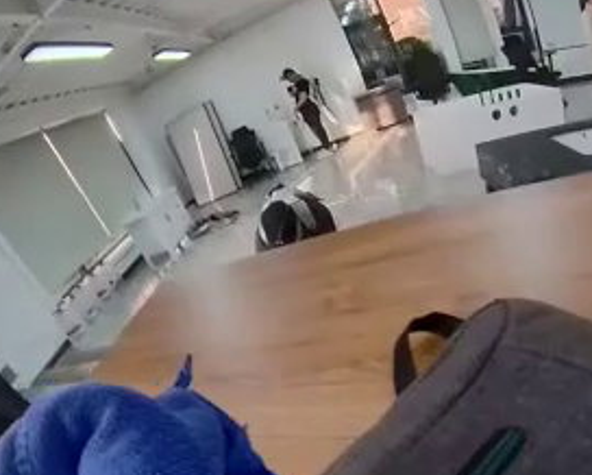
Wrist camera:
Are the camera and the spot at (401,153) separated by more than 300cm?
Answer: yes
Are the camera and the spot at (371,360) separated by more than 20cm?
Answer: yes
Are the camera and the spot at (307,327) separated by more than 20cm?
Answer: yes
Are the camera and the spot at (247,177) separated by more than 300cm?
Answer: yes
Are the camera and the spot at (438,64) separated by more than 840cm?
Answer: no
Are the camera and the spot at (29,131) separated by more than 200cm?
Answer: yes
